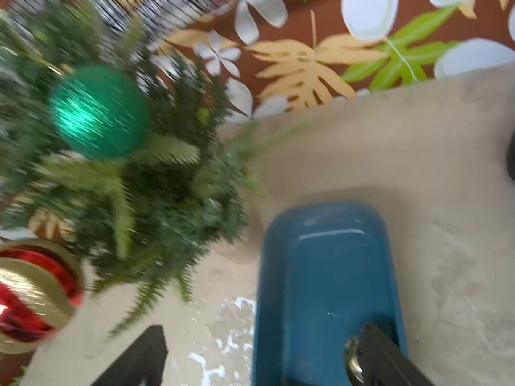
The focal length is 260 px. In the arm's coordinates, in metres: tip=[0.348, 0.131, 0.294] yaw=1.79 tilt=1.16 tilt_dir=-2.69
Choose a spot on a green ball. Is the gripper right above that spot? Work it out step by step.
Green ball: pixel (99, 106)
Where the gripper would land: (374, 382)
Error right in the image ≈ -0.082 m
Error up in the image ≈ 0.115 m
Image right, in the arm's axes = (cos(yaw), sin(yaw)) = (cos(1.79), sin(1.79)) = (-0.217, 0.976)
Image up, in the arm's axes = (-sin(yaw), cos(yaw)) = (-0.976, -0.217)
Move = error right × image right + error up × image up = -0.082 × (-0.217, 0.976) + 0.115 × (-0.976, -0.217) = (-0.094, -0.105) m
Target = tip + move = (0.348, 0.131) + (-0.094, -0.105) = (0.254, 0.026) m
Distance to move = √((-0.094)² + (-0.105)²) = 0.141 m
Lined up (within 0.02 m)? 0.141 ≥ 0.02, so no
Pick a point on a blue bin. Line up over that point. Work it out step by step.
Blue bin: pixel (328, 289)
Where the gripper would land: (374, 382)
Error right in the image ≈ -0.035 m
Error up in the image ≈ 0.100 m
Image right, in the arm's axes = (cos(yaw), sin(yaw)) = (cos(1.79), sin(1.79)) = (-0.217, 0.976)
Image up, in the arm's axes = (-sin(yaw), cos(yaw)) = (-0.976, -0.217)
Move = error right × image right + error up × image up = -0.035 × (-0.217, 0.976) + 0.100 × (-0.976, -0.217) = (-0.090, -0.056) m
Target = tip + move = (0.348, 0.131) + (-0.090, -0.056) = (0.258, 0.075) m
Distance to move = √((-0.090)² + (-0.056)²) = 0.106 m
Lined up to begin with (within 0.02 m)? 0.106 ≥ 0.02, so no
